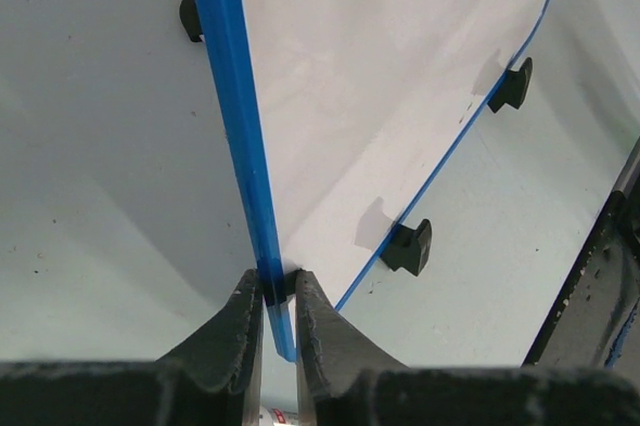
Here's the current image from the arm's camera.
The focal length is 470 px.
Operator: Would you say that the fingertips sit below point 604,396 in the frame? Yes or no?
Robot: no
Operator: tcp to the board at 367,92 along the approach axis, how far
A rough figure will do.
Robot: approx. 0.04 metres
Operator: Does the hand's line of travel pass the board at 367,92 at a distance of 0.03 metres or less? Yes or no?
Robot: no
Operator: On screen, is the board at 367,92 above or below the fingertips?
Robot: above
